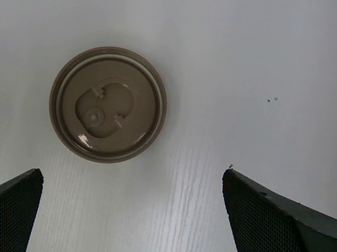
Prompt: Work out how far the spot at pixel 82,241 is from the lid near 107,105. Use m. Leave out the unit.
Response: 0.142

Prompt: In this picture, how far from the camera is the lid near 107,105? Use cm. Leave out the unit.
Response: 30.8

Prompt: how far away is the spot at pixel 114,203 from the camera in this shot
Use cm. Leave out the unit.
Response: 30.4

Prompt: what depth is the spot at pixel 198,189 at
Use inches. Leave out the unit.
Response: 12.4

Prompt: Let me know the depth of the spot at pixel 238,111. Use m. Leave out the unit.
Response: 0.327

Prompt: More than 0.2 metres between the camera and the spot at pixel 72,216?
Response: Yes

